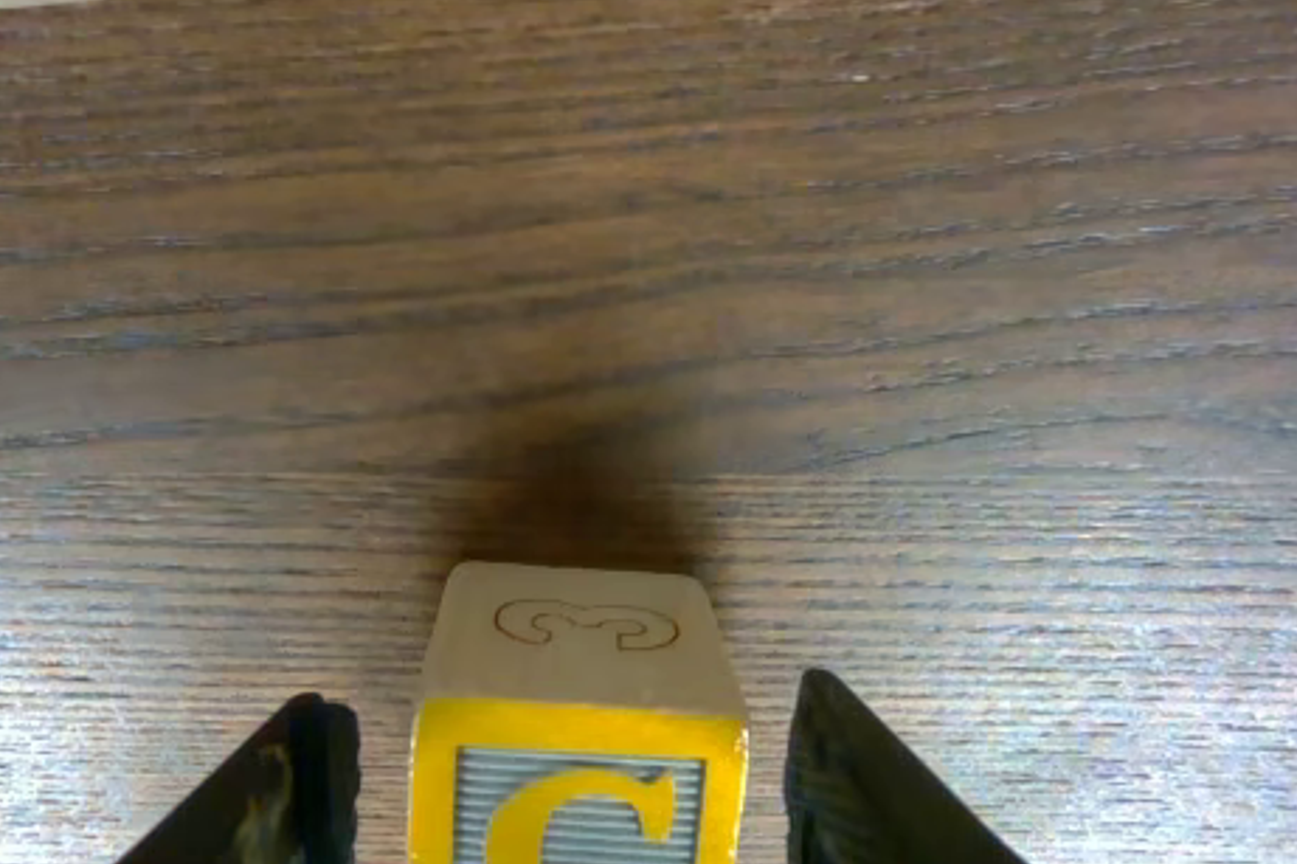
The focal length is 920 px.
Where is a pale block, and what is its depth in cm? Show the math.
Position in the image: (578, 735)
Endpoints: (416, 739), (747, 756)
Size in the image = √((747 − 416)² + (756 − 739)²) = 331 px
Real size ≈ 2.9 cm
Depth = focal length × real size / size in the image = 920 × 2.9 / 331 = 8.1 cm
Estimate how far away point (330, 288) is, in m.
0.102
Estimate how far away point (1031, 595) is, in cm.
10.7
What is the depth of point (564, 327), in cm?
10.2
